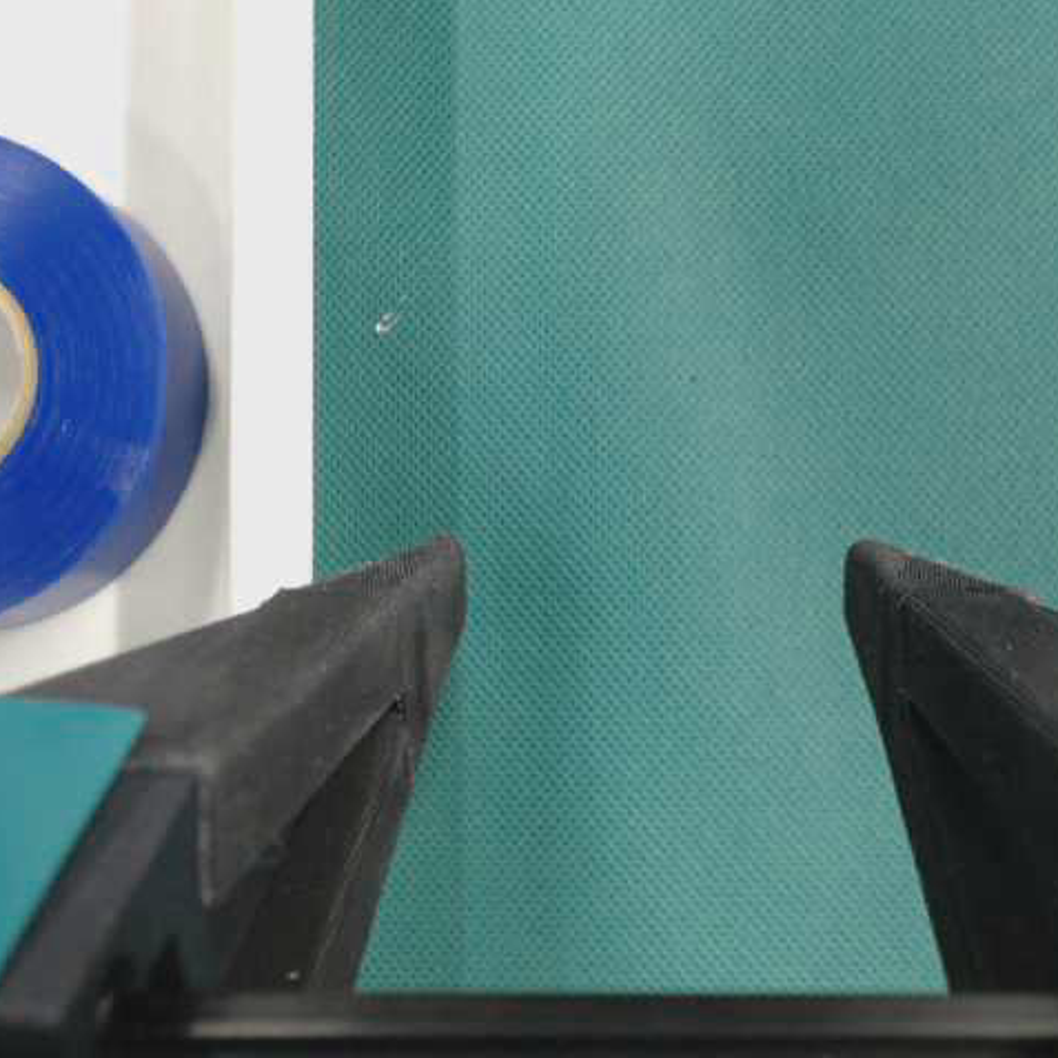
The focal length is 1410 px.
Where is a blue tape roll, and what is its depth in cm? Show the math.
Location: (83, 491)
Opposite edges: (62, 169), (62, 606)
Size in pixels = 606 - 169 = 437 px
Real size ≈ 6.5 cm
Depth = focal length * real size / size in pixels = 1410 * 6.5 / 437 = 21.0 cm
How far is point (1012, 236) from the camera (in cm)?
22.1
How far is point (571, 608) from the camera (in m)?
0.218
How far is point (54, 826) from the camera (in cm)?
6.9
